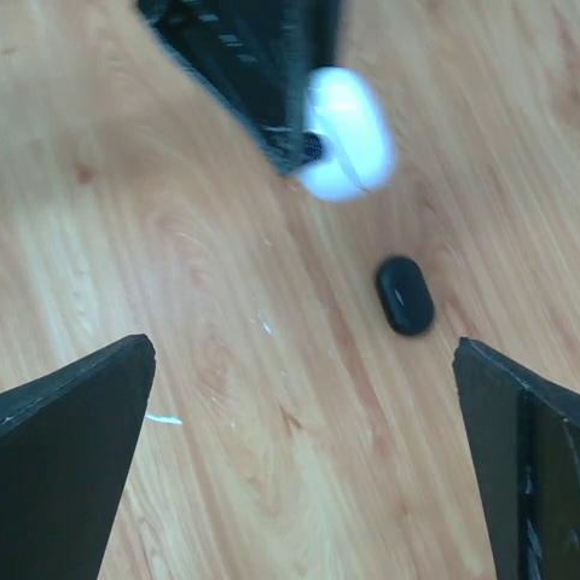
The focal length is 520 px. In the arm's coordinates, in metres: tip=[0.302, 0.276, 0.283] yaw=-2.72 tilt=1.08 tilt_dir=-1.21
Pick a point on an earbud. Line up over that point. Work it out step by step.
Earbud: pixel (347, 144)
Going straight down, the gripper lands at: (281, 378)
Gap right in the image ≈ 0.021 m
Gap up in the image ≈ 0.085 m
Image right, in the arm's axes = (cos(yaw), sin(yaw)) = (cos(-2.72), sin(-2.72)) = (-0.912, -0.409)
Image up, in the arm's axes = (-sin(yaw), cos(yaw)) = (0.409, -0.912)
Move = gap right × image right + gap up × image up = 0.021 × (-0.912, -0.409) + 0.085 × (0.409, -0.912) = (0.016, -0.086) m
Target = tip + move = (0.302, 0.276) + (0.016, -0.086) = (0.318, 0.190) m
Length of the move = √(0.016² + (-0.086)²) = 0.087 m
Already lined up (within 0.02 m)? 0.087 ≥ 0.02, so no
